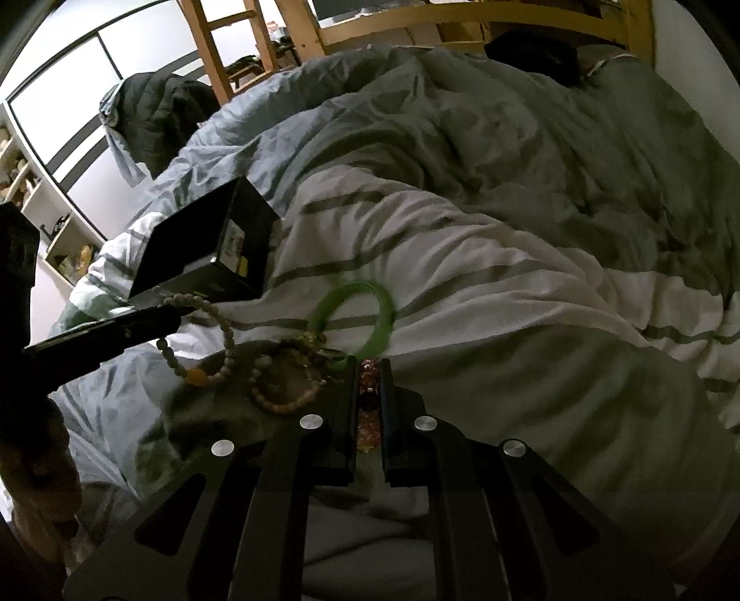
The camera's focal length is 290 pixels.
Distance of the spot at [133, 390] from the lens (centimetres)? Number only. 20.3
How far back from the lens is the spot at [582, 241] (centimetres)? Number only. 16.9
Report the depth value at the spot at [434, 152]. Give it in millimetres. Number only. 262
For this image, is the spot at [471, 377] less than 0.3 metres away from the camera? Yes
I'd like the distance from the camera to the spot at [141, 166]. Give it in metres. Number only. 1.064
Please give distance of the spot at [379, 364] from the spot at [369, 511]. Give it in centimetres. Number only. 9.4
